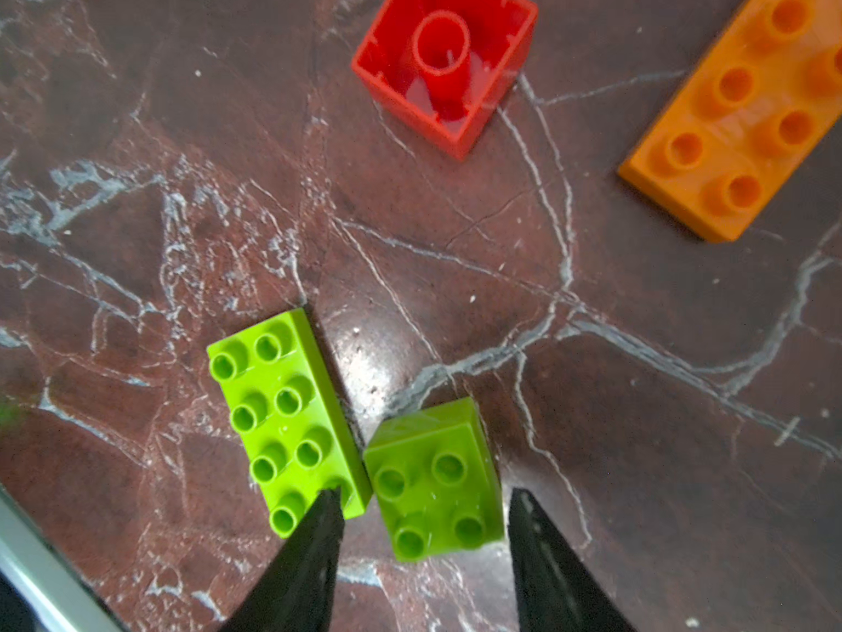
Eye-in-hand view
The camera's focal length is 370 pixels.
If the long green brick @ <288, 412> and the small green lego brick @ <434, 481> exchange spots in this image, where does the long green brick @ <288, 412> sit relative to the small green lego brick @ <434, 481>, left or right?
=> Right.
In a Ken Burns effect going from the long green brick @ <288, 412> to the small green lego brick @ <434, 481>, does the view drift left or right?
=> Right.
